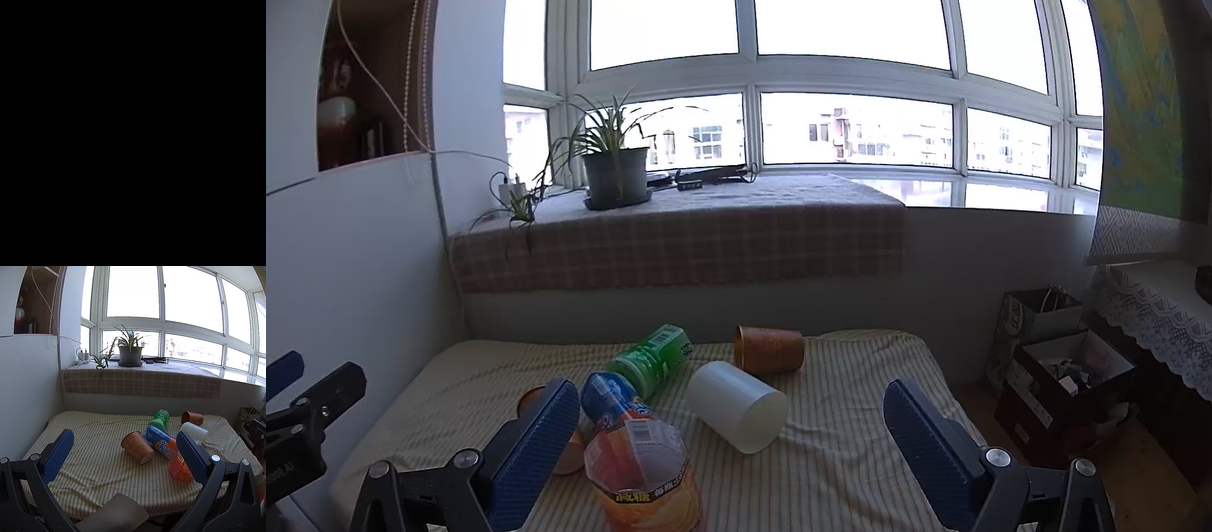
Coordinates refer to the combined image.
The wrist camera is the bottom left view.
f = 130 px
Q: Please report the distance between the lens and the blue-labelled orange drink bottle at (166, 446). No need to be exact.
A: 33 centimetres.
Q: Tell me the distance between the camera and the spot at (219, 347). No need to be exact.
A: 123 centimetres.
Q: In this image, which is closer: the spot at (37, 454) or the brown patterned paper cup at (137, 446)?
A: The spot at (37, 454).
